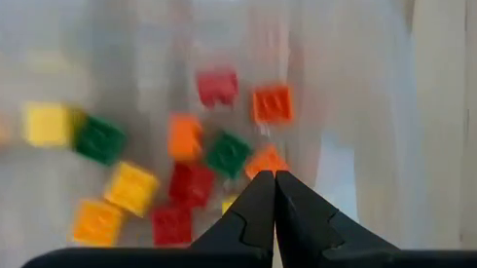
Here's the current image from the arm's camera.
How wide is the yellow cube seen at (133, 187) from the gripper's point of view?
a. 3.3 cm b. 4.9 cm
a.
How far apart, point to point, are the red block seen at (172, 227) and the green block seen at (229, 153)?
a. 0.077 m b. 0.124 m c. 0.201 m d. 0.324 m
a.
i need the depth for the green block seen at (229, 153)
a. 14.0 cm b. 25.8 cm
b.
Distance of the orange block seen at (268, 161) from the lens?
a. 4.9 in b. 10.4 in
b.
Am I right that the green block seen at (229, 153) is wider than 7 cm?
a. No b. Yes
a.
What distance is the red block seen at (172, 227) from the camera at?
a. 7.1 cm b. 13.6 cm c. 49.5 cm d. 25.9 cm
d.
